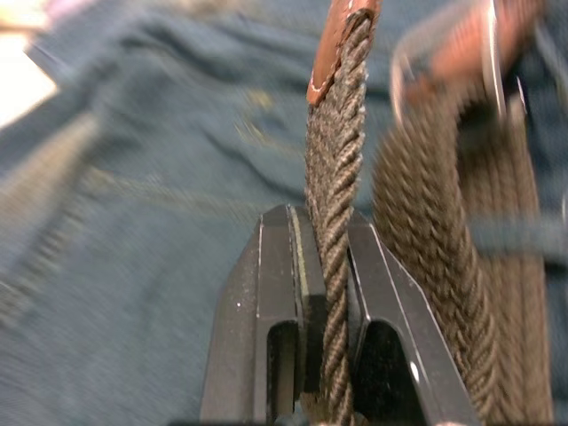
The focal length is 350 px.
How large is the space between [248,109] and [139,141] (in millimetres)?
75

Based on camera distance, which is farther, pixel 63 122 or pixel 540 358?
pixel 63 122

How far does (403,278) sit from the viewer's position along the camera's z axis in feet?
0.210

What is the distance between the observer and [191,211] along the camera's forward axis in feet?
0.666

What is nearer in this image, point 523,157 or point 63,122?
point 523,157

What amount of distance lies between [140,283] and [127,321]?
2.0cm

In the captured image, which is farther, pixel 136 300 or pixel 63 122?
pixel 63 122

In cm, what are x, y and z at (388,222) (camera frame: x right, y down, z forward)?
(3.7, 0.4, 12.0)

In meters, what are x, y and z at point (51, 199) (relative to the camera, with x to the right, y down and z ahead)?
(-0.129, -0.007, 0.196)

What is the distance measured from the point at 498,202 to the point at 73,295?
207 millimetres

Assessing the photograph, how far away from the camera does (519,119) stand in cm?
15.2

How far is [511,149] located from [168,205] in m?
0.177

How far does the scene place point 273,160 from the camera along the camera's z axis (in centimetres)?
21.3

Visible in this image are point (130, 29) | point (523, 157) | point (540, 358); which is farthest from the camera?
point (130, 29)

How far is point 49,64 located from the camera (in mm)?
333

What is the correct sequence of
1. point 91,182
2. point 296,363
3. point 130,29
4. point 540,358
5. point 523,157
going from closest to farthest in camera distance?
point 296,363
point 540,358
point 523,157
point 91,182
point 130,29

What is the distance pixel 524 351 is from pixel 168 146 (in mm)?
211

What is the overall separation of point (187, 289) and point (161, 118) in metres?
0.123

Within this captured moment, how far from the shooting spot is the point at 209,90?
10.03 inches

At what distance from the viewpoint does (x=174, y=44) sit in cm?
27.0

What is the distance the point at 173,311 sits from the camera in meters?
0.175

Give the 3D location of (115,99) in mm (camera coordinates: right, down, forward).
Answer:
(-113, -76, 238)

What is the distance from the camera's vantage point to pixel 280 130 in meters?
0.225
